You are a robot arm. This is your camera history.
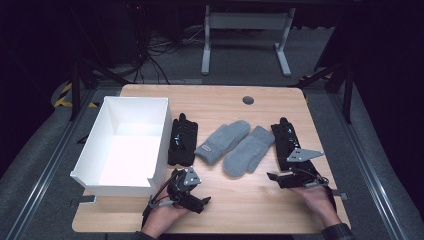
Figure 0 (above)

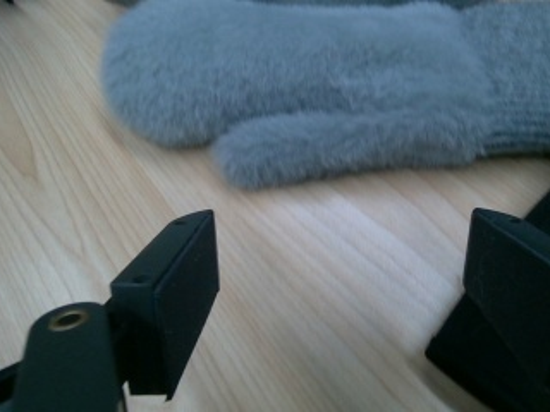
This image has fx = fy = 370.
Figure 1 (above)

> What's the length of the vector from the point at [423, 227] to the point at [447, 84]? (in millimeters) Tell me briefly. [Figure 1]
Roughly 63 millimeters.
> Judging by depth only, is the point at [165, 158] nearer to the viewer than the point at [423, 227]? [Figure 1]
No
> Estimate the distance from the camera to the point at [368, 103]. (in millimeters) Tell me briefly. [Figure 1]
Depth: 155 millimeters.
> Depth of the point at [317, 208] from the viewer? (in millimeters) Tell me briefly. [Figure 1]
It's roughly 157 millimeters from the lens.
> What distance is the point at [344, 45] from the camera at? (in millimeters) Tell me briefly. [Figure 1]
Maybe 162 millimeters.
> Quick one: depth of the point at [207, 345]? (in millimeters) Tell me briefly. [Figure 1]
About 132 millimeters from the camera.
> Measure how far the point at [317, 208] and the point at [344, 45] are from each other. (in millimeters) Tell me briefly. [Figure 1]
My estimate is 73 millimeters.
